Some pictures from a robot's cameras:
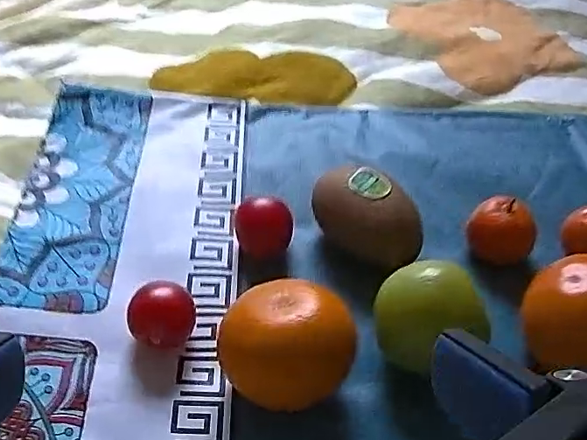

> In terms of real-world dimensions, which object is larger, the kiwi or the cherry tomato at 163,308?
kiwi
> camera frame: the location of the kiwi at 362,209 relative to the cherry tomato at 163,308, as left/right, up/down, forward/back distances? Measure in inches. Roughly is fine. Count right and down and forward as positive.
[4, -2, 1]
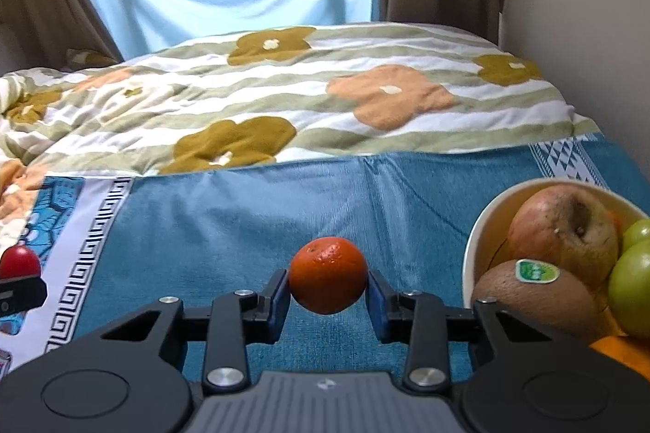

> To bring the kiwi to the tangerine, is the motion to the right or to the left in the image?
left
